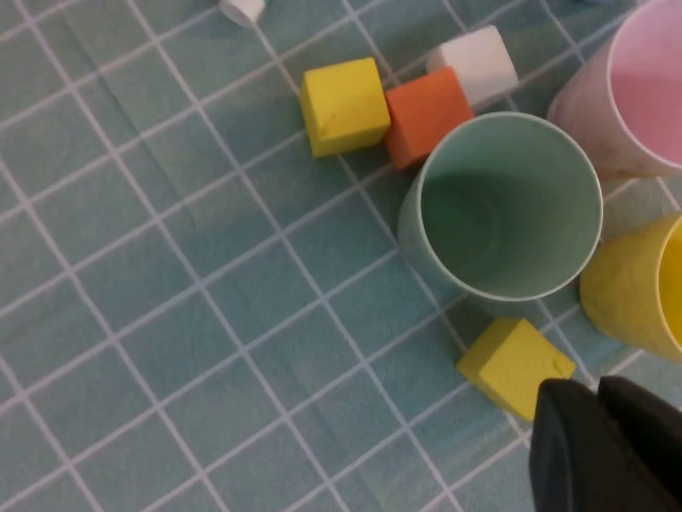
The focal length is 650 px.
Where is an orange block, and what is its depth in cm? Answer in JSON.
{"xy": [428, 101], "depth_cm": 30.7}
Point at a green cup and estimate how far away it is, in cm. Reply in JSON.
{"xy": [502, 208], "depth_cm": 33.2}
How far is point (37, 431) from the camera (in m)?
0.305
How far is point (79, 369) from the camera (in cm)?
31.0
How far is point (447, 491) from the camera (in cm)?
32.8
